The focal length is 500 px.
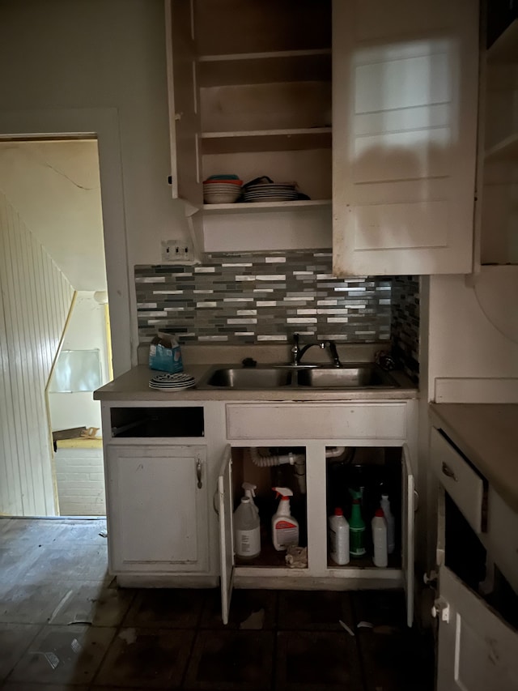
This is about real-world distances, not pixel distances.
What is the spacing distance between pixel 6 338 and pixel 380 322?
85.4 inches

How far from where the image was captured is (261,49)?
212 cm

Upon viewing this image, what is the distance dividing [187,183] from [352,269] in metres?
0.69

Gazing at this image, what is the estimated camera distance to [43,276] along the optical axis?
137 inches

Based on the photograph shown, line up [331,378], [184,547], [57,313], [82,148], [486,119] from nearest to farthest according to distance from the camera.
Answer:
[486,119]
[184,547]
[331,378]
[82,148]
[57,313]

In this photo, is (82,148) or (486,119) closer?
(486,119)

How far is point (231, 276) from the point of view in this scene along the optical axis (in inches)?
91.8

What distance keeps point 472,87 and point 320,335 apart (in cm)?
115

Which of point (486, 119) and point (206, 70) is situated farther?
point (206, 70)

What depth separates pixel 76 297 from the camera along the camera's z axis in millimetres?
3984

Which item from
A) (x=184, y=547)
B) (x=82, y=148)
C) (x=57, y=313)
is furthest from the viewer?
(x=57, y=313)

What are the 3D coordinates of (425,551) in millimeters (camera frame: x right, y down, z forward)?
(611, 756, 1848)

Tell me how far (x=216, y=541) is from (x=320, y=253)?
129cm

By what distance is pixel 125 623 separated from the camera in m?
1.80

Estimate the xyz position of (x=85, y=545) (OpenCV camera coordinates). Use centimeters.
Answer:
(-82, 94, 237)

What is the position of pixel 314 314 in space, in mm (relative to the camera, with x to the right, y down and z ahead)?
(256, -142, 2324)

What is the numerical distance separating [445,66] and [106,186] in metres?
1.49

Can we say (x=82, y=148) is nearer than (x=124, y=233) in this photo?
No

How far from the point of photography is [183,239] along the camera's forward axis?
2.30 m

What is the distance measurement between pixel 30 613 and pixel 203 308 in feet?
4.61

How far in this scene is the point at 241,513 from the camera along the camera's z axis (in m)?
2.01

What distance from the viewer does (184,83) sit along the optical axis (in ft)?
5.99

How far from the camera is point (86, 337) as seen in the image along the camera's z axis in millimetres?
4117
